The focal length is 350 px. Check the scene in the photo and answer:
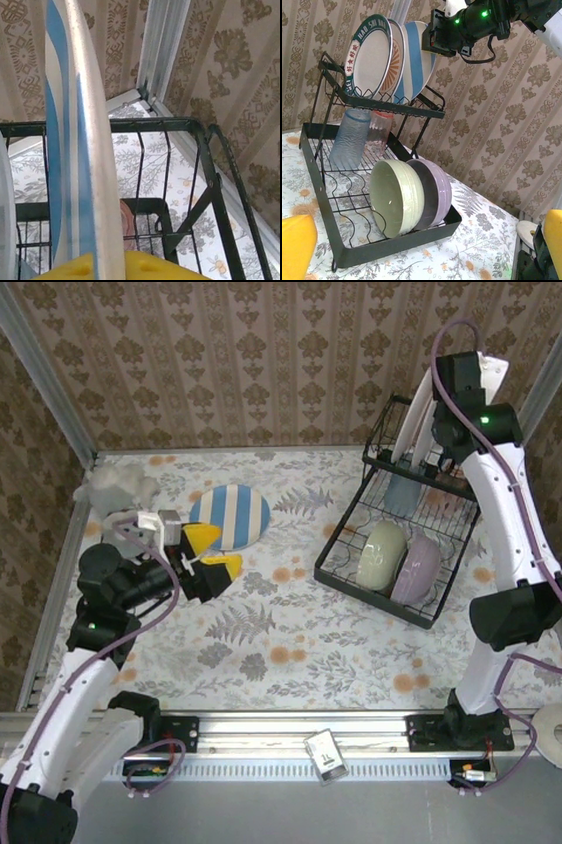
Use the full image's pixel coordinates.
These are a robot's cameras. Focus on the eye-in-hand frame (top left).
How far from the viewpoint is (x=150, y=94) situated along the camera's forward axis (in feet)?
2.054

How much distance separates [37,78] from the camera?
1.558 feet

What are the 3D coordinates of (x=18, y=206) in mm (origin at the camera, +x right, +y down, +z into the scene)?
(-145, 80, 401)

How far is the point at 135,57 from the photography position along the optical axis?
0.575 metres

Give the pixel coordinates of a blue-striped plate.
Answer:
[79,138]

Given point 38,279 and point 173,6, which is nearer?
point 38,279

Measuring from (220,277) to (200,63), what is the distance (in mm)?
301

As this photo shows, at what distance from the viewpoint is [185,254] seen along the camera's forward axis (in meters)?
0.466

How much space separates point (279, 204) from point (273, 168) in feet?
0.199

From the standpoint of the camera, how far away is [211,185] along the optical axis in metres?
0.259

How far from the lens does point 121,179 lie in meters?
0.516

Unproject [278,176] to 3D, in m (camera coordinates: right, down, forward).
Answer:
(0.188, 0.051, 0.490)

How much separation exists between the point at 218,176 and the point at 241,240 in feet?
0.885

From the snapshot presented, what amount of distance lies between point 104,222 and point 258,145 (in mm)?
467

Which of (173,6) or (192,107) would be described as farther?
(192,107)

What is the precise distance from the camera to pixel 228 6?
0.431 metres

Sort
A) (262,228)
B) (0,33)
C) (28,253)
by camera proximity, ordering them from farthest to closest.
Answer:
(262,228)
(28,253)
(0,33)

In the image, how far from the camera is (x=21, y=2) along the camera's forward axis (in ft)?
1.222
